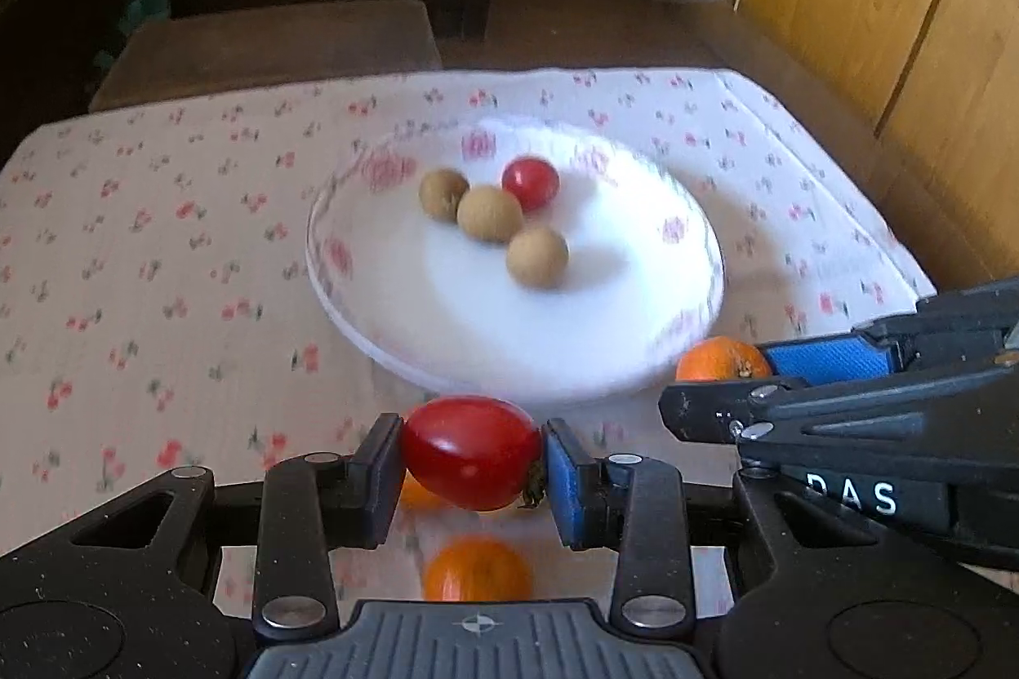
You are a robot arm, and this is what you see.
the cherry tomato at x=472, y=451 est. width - 3 centimetres
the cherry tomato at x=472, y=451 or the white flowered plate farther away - The white flowered plate
